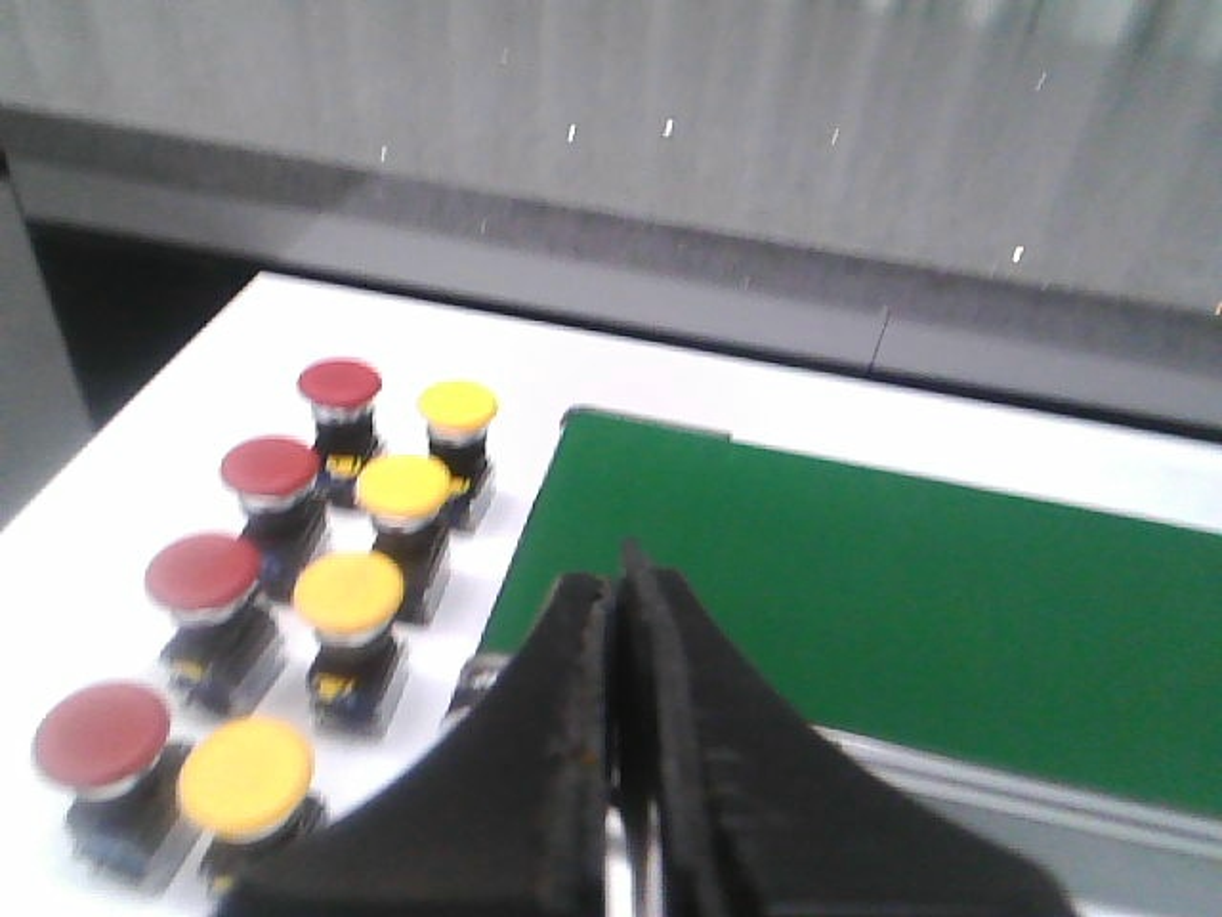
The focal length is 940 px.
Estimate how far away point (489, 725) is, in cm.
7.7
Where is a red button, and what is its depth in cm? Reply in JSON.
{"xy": [104, 734], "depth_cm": 29.4}
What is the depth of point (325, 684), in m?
0.359
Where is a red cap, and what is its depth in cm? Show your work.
Pixel: (270, 467)
Edge pixels: (222, 467), (317, 467)
Size in the image = 317 - 222 = 95 px
Real size ≈ 3.8 cm
Distance from the camera = focal length · real size / size in the image = 940 · 3.8 / 95 = 37.6 cm
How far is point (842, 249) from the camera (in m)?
0.554
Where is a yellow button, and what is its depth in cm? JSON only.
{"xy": [249, 774], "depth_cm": 28.7}
